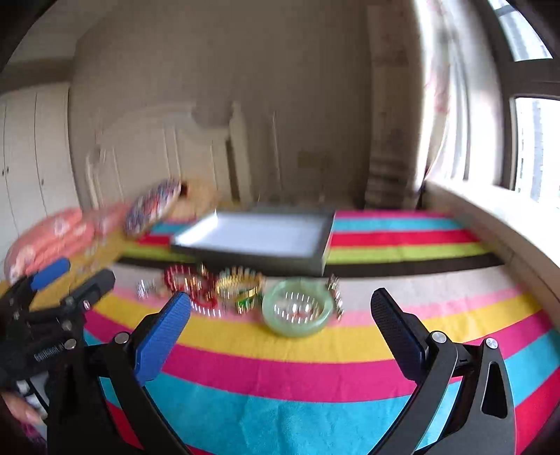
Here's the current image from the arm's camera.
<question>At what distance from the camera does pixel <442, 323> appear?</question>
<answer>17.9 centimetres.</answer>
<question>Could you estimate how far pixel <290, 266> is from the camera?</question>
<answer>30.1 centimetres.</answer>
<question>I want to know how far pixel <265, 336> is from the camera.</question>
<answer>20.8 centimetres.</answer>
